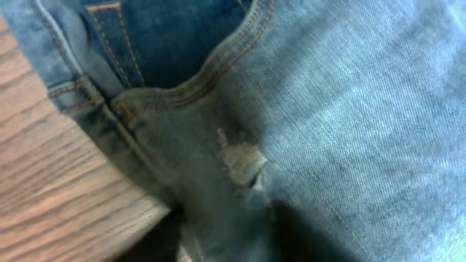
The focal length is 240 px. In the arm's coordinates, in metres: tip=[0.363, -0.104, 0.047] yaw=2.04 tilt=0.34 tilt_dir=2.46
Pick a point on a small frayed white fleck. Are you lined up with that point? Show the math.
Small frayed white fleck: at (240, 161)
Going straight down, the gripper lands at: (222, 201)
Error right in the picture: about 0.009 m
Error up in the picture: about 0.018 m
Picture right, in the arm's axes = (cos(yaw), sin(yaw)) = (cos(2.04), sin(2.04)) = (-0.452, 0.892)
Picture up, in the arm's axes = (-sin(yaw), cos(yaw)) = (-0.892, -0.452)
Move = error right * picture right + error up * picture up = 0.009 * (-0.452, 0.892) + 0.018 * (-0.892, -0.452) = (-0.020, 0.000) m
New position = tip + move = (0.363, -0.104) + (-0.020, 0.000) = (0.343, -0.104) m
Length of the move = sqrt((-0.020)^2 + 0.000^2) = 0.02000 m
Lined up (within 0.02 m)? 0.02000 >= 0.02, so no
